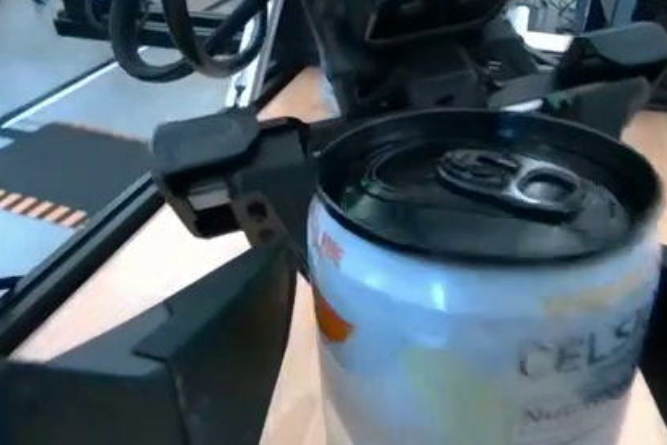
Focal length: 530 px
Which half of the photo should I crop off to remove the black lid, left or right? right
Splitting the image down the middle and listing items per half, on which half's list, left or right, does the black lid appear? right
